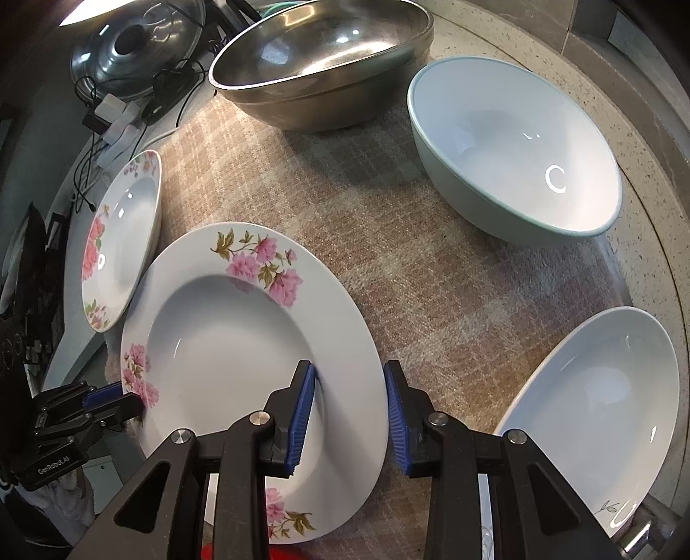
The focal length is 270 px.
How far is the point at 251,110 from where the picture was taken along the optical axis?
117 mm

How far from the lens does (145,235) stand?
0.193 meters

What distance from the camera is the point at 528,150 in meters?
0.100

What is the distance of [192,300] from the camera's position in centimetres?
15.0

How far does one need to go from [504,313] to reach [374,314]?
7.0cm

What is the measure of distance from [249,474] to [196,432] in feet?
0.436

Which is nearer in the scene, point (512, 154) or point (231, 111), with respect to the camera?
point (512, 154)

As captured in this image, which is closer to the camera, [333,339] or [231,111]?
[333,339]

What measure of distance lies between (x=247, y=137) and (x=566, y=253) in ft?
0.806

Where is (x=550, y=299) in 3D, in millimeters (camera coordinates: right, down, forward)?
(113, 0, 117)

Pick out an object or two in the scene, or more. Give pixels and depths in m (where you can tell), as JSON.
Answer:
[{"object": "pale green bowl", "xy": [513, 164], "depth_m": 0.105}, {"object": "white bowl", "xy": [604, 409]}, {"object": "steel bowl", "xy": [324, 65]}, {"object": "pot lid", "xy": [134, 43]}]

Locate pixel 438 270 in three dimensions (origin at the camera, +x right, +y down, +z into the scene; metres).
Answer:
(0.048, -0.015, 0.132)

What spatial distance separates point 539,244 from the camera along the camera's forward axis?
0.086 metres

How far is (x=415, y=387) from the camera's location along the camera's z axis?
0.127m

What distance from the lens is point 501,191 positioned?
0.350ft

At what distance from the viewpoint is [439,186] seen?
10.2cm

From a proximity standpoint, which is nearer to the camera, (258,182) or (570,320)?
(570,320)

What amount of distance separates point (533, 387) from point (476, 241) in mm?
81
